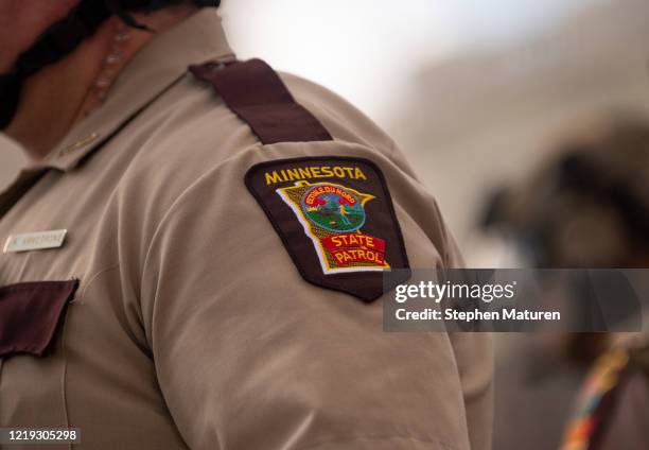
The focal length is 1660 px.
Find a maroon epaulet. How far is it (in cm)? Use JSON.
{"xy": [262, 101], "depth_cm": 122.0}
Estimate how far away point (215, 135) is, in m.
1.170
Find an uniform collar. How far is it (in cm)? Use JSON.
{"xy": [144, 83], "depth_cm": 133.5}
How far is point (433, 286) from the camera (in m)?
1.101
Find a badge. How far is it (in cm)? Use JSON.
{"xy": [333, 221], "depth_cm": 108.1}
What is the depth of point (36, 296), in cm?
117.2
